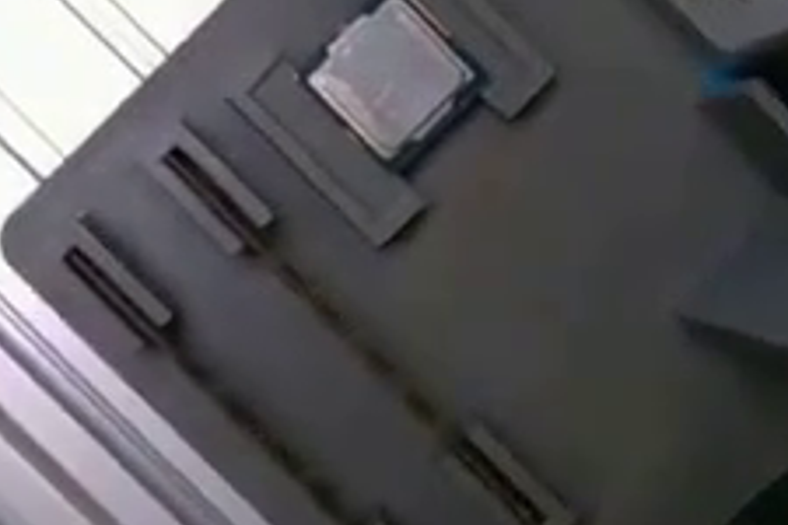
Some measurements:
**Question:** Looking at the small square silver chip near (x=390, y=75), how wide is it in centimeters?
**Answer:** 3.4

